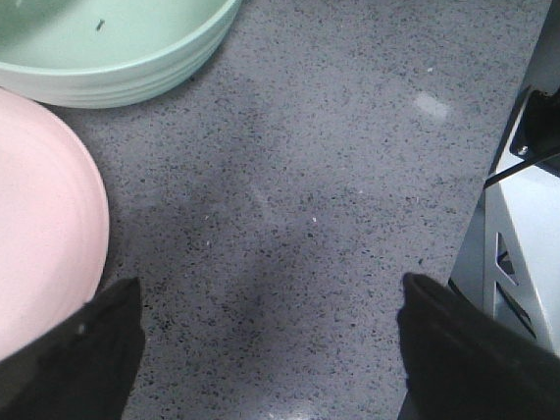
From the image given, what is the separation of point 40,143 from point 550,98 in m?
0.439

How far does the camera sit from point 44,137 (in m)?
0.289

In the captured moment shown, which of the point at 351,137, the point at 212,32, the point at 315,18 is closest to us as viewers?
the point at 212,32

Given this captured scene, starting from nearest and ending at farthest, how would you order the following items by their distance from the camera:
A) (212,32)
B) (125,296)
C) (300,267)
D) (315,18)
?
1. (125,296)
2. (212,32)
3. (300,267)
4. (315,18)

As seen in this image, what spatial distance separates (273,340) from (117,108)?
180mm

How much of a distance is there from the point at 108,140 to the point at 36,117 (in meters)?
0.043

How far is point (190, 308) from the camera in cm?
28.6

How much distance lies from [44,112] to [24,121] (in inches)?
0.63

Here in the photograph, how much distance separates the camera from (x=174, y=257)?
0.963 feet

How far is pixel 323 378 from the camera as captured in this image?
286mm

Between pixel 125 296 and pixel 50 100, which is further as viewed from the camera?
pixel 50 100

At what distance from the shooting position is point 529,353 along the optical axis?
0.080 metres

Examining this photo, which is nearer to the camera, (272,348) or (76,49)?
(272,348)

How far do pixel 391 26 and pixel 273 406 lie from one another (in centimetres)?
27.9

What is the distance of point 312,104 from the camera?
13.25 inches

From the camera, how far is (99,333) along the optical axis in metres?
0.086

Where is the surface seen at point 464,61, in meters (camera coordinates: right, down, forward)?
(0.138, -0.111, 0.364)

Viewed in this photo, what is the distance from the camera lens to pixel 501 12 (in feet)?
1.260

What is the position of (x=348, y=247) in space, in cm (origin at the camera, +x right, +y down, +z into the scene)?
(4.4, 2.4, 31.0)

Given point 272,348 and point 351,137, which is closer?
point 272,348

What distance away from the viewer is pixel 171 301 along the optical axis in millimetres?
286

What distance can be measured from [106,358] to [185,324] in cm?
19.9

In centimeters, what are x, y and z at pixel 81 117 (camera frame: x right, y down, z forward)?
(-12.9, -6.1, 31.3)
